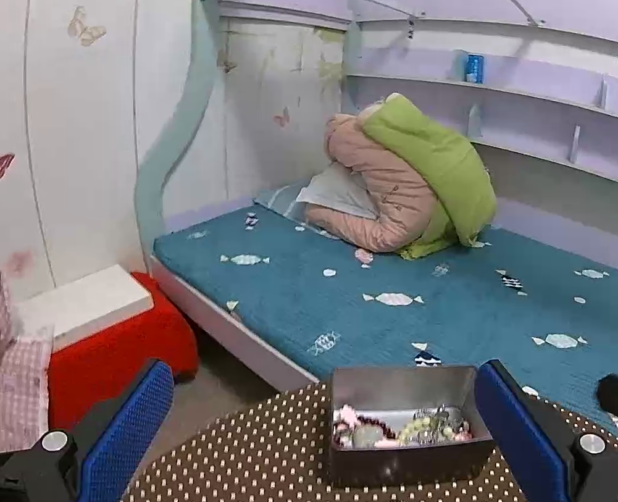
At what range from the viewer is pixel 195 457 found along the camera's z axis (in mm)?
312

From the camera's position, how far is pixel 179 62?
4.049 feet

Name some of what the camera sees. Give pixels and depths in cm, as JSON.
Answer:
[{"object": "red stool", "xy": [118, 346], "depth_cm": 103.5}, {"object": "small grey metal tin", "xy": [407, 454], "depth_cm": 26.0}, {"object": "teal candy-print cover", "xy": [478, 302], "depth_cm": 104.9}]

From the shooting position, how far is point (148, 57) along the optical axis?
114.1 centimetres

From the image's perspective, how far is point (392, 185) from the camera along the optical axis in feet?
4.124

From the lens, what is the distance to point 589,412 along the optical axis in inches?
24.44

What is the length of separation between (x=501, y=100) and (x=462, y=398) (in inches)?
56.53

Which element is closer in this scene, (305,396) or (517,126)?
(305,396)

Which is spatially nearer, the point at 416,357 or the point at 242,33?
the point at 416,357

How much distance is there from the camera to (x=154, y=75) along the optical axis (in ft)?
3.894

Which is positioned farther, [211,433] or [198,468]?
[211,433]

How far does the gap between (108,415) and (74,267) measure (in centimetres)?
137.7

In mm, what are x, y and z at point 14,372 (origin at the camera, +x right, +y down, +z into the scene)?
(-829, 333, 783)

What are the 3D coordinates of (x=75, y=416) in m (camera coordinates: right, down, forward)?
(-0.742, 0.514, 0.944)

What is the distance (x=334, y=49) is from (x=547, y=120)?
109.8 centimetres

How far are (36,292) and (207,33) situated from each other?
114.7 centimetres

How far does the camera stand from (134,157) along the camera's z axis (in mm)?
1245

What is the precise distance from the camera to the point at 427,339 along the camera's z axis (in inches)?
35.75
